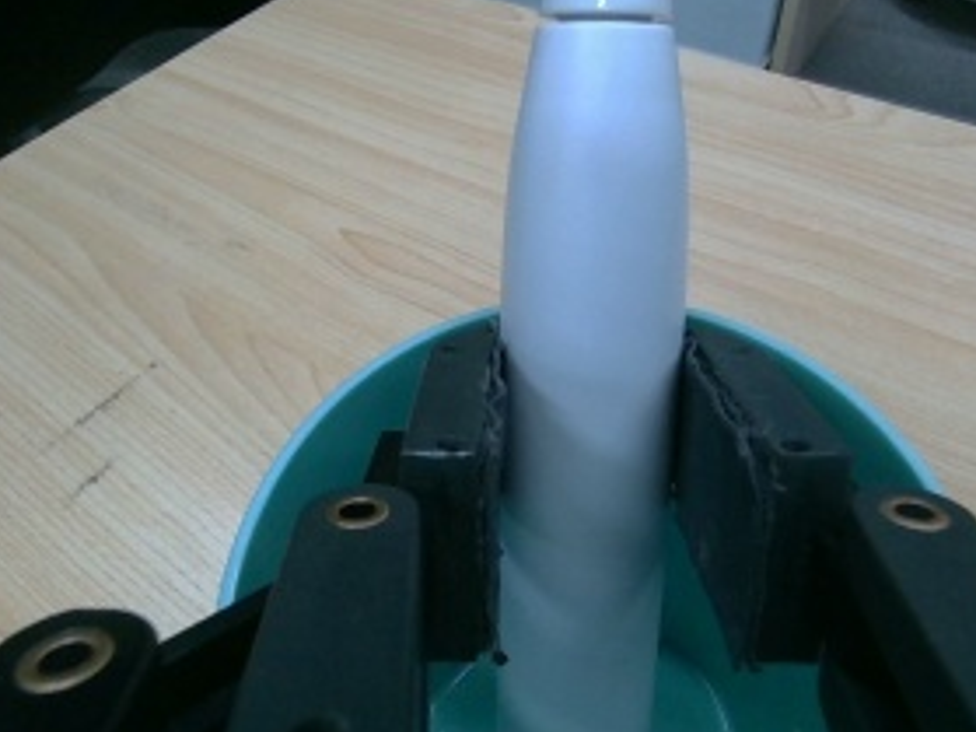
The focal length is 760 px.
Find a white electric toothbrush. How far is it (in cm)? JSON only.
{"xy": [599, 190], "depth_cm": 8.3}
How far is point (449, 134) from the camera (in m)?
0.32
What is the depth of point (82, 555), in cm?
19.9
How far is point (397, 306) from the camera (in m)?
0.25
